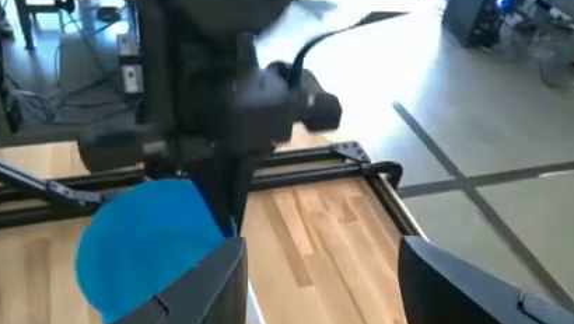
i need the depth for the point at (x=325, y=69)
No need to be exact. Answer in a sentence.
From where the picture was taken, the point at (x=325, y=69) is about 3.07 metres away.
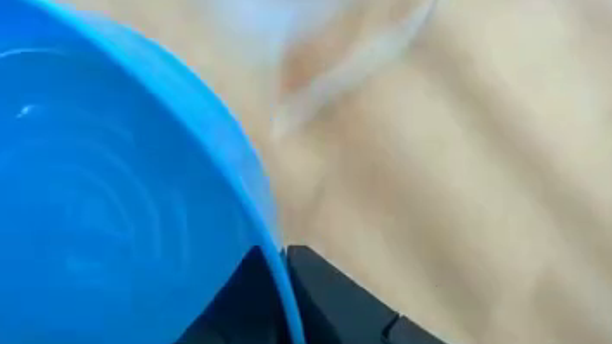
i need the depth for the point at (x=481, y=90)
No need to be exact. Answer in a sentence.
From where the picture was taken, the point at (x=481, y=90) is about 0.34 metres away.
